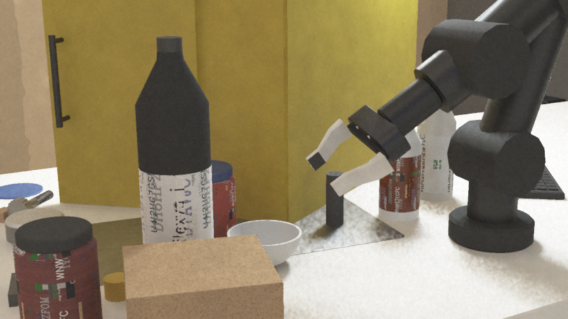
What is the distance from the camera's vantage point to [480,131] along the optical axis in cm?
104.3

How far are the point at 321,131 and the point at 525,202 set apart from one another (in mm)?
372

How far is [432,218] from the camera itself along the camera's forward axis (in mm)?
1177

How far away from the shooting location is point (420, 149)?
45.35 inches

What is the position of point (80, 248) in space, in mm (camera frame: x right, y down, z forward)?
(-215, 94, 781)

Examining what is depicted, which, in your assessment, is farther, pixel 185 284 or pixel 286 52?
pixel 286 52

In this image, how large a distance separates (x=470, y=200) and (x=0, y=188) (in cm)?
83.2

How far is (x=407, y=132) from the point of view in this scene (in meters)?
0.93

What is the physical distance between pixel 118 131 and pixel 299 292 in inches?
18.11

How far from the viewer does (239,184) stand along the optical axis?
3.834 ft

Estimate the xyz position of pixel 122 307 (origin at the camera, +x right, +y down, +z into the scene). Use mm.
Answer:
(-192, 177, 878)

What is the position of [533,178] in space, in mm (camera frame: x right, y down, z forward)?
(348, 27, 1031)

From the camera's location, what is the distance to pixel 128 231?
44.47 inches

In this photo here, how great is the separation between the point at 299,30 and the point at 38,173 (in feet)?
2.16

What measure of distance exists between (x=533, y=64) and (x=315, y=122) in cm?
34.2

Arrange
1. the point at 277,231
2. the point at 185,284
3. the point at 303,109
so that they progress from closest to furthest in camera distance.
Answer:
1. the point at 185,284
2. the point at 277,231
3. the point at 303,109

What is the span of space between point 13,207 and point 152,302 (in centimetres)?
57.1

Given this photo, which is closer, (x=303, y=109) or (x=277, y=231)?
(x=277, y=231)

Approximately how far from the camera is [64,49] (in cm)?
118.9

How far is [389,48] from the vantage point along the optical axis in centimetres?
139.4

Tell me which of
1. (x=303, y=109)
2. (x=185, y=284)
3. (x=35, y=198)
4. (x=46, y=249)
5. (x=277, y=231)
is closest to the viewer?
(x=185, y=284)

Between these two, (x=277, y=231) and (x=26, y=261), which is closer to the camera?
(x=26, y=261)

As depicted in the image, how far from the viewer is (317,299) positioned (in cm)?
89.7
